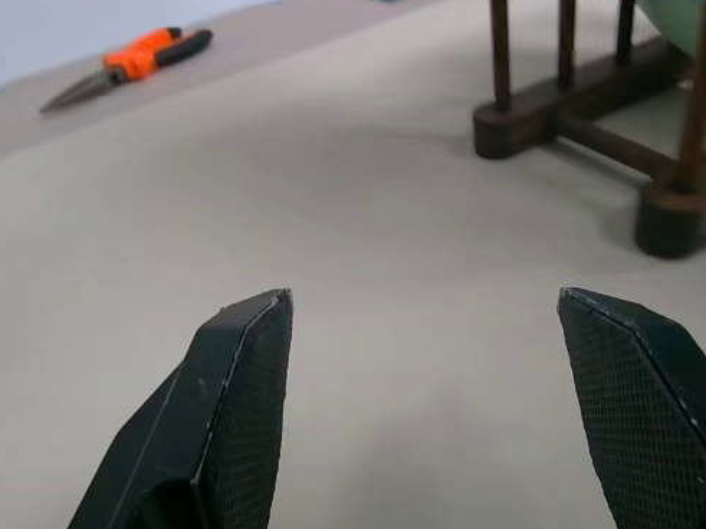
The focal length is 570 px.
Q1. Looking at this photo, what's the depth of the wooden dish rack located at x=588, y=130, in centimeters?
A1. 23.2 cm

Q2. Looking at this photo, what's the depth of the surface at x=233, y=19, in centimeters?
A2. 55.3 cm

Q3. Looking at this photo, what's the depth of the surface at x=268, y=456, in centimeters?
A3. 8.4 cm

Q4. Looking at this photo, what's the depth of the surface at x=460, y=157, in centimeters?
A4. 25.8 cm

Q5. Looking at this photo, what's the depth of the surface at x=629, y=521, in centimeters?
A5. 7.7 cm

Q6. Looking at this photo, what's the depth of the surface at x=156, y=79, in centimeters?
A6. 44.3 cm

